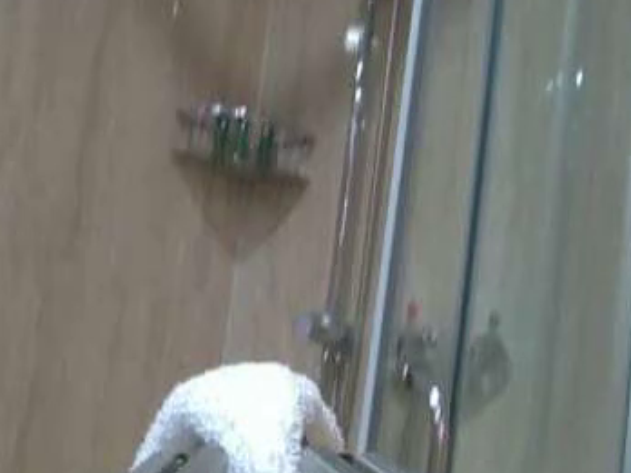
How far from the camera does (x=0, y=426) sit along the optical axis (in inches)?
40.10

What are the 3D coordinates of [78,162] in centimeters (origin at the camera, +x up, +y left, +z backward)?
(11.4, 47.6, -113.3)

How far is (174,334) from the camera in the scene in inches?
50.78

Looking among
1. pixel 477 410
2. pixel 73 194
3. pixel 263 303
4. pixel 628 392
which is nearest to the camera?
pixel 477 410

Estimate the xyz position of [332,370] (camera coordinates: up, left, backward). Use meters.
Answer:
(-0.186, -0.028, -1.114)

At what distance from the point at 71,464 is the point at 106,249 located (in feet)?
1.095

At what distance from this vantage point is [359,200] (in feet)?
3.778

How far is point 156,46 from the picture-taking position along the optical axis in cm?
124.4

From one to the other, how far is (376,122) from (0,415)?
81.8 cm

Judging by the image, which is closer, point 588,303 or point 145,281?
point 588,303

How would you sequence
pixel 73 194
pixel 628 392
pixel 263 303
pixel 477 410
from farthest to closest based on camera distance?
1. pixel 263 303
2. pixel 73 194
3. pixel 628 392
4. pixel 477 410

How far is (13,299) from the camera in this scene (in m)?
1.037

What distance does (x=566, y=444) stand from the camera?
2.275 feet

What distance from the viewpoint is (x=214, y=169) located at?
1.363 meters

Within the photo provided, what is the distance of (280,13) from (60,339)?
2.461 ft

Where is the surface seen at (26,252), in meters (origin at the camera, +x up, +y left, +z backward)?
(-0.022, 0.549, -1.054)

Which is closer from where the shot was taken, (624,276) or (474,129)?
(474,129)

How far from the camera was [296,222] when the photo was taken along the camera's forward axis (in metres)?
1.295

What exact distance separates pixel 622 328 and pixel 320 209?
660 millimetres

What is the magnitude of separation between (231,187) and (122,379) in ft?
1.384

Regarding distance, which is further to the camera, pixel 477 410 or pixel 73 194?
pixel 73 194

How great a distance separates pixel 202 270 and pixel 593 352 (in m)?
0.854

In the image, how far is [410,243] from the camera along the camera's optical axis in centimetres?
50.3
